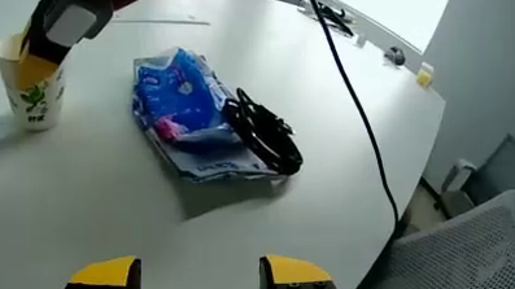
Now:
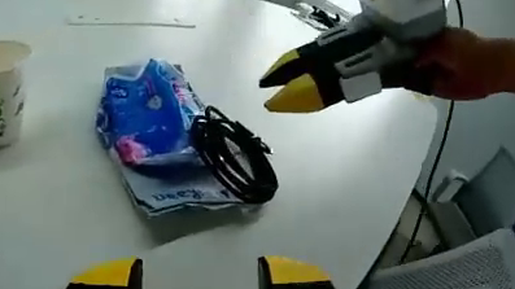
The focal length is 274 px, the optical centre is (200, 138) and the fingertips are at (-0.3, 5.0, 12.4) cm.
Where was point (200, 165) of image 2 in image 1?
[234, 141]
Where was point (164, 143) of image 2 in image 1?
[199, 121]
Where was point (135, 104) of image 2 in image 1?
[167, 90]
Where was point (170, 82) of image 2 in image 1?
[199, 69]
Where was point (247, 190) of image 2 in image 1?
[278, 162]
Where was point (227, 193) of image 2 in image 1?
[259, 166]
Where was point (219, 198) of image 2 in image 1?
[254, 170]
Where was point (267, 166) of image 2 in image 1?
[292, 144]
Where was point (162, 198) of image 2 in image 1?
[204, 169]
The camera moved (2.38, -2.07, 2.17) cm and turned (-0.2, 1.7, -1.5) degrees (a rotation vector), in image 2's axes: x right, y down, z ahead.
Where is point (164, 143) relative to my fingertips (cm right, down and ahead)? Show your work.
Match in image 1: (199, 121)
Lens distortion: small
Without the rotation = (199, 121) rotated by (0.2, -1.7, 1.5) degrees = (191, 120)
Disparity in x = 191 − 164 = 27 px
Pixels from centre = 191 − 200 = -9 px
Depth = (focal length × move right − pixels from centre × move ahead) ÷ disparity = (274 × 2.38 − (-9) × 2.17) ÷ 27 = (652.12 − (-19.53)) ÷ 27 = 671.65 ÷ 27 = 24.9 cm
Right of the camera = (x − centre x) × depth ÷ focal length = (164 − 200) × 24.9 ÷ 274 = -3.3 cm
Down from the camera = (y − centre y) × depth ÷ focal length = (143 − 138) × 24.9 ÷ 274 = 0.5 cm
From the fingertips = (right, down, depth) − fingertips = (-3.3, 0.5, 24.9) − (-0.3, 5.0, 12.4) = (-3.0, -4.5, 12.5) cm
Between the fingers? no
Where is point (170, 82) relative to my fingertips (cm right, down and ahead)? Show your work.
Match in image 1: (199, 69)
Lens distortion: small
Without the rotation = (199, 69) rotated by (0.2, -1.7, 1.5) degrees = (193, 68)
Disparity in x = 193 − 170 = 23 px
Pixels from centre = 193 − 200 = -7 px
Depth = (focal length × move right − pixels from centre × move ahead) ÷ disparity = (274 × 2.38 − (-7) × 2.17) ÷ 23 = (652.12 − (-15.19)) ÷ 23 = 667.31 ÷ 23 = 29.0 cm
Right of the camera ≈ -3.2 cm
Down from the camera ≈ -6.1 cm
From the fingertips = (right, down, depth) − fingertips = (-3.2, -6.1, 29.0) − (-0.3, 5.0, 12.4) = (-2.9, -11.1, 16.6) cm
Between the fingers? no
